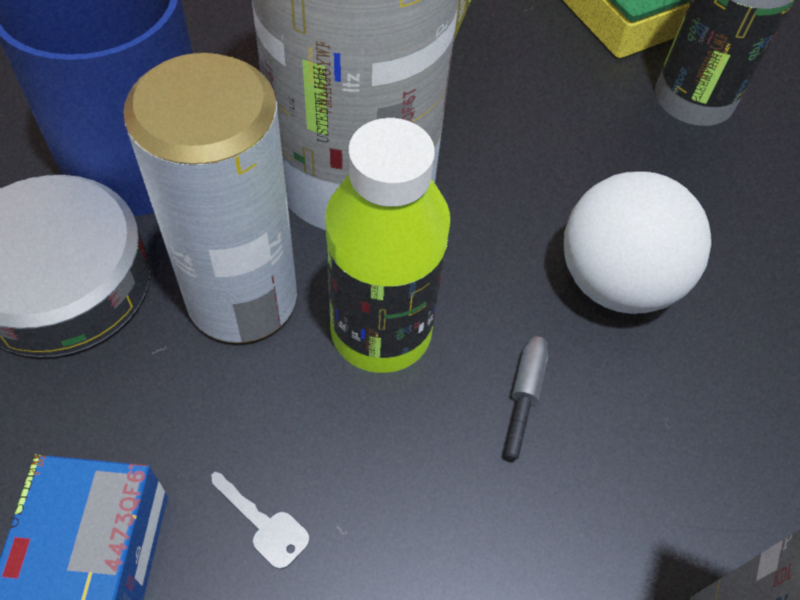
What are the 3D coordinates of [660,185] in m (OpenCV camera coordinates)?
(0.116, -0.051, 0.365)

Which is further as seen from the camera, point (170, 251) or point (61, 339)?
point (61, 339)

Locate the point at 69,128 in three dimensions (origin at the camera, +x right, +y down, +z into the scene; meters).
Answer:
(-0.150, -0.078, 0.371)

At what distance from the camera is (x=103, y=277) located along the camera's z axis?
36.2 centimetres

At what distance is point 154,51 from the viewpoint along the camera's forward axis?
0.35 m

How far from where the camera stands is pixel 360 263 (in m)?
0.31

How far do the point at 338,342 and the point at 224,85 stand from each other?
13.5cm

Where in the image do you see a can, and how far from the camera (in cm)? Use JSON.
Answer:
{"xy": [217, 190], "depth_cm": 29.0}

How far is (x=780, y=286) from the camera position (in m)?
0.42

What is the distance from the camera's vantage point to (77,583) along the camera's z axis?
0.29 m

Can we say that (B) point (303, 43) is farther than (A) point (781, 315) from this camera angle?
No

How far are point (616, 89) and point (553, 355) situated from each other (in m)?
0.19

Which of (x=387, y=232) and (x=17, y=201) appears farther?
(x=17, y=201)

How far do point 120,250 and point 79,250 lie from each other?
0.059 ft

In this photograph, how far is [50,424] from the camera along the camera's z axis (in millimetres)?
362

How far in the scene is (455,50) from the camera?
19.72 inches

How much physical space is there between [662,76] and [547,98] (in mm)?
67

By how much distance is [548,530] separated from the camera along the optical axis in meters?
0.35
